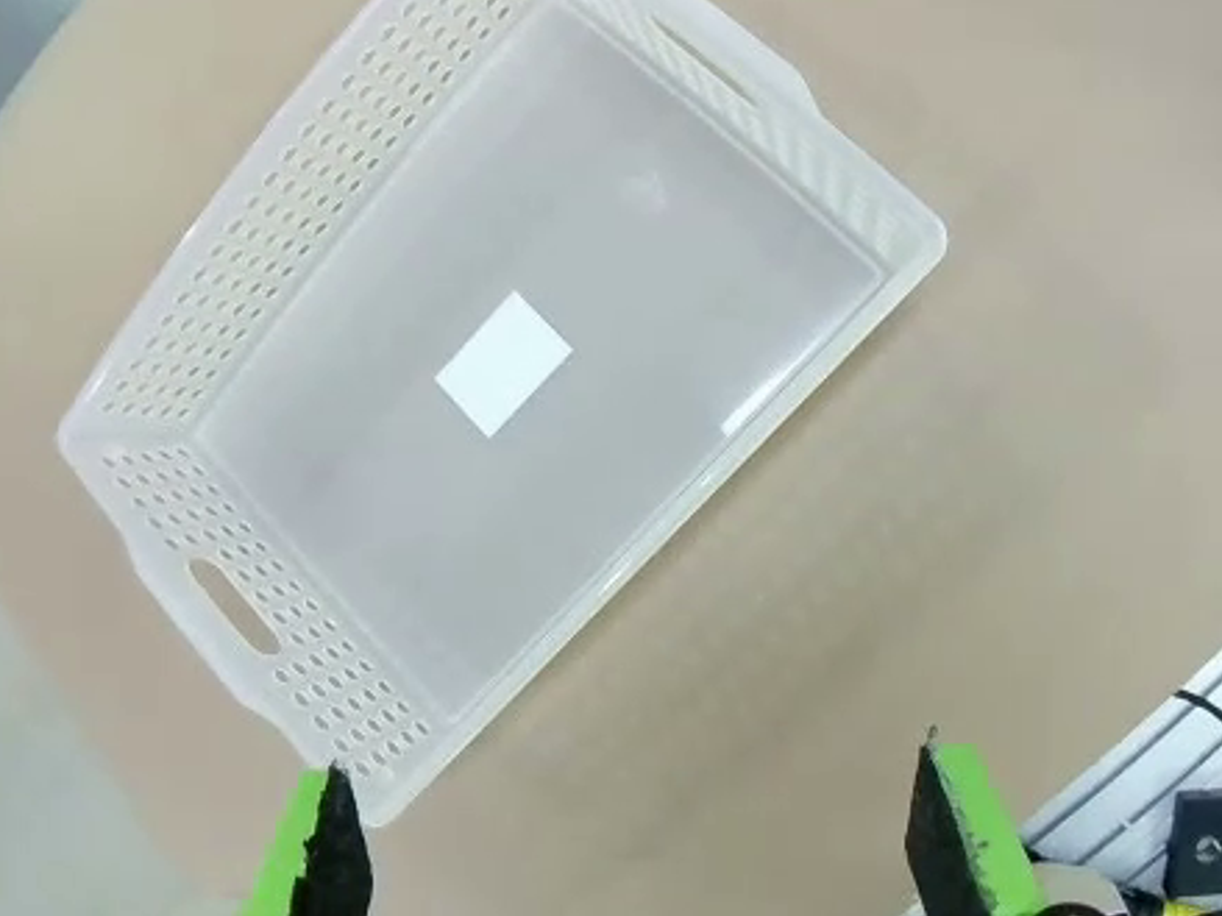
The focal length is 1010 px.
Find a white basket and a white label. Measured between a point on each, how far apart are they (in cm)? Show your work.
White basket: pixel (549, 240), depth ≈ 39.5 cm
White label: pixel (513, 352), depth ≈ 40.2 cm
Gap across the image ≈ 4.7 cm
Depth gap = 40.2 - 39.5 = 0.7 cm
Total distance = √(gap across the image² + depth gap²) = √(4.7² + 0.7²) = 4.8 cm
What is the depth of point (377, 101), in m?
0.366
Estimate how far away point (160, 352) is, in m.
0.384
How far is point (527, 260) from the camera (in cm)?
39.8
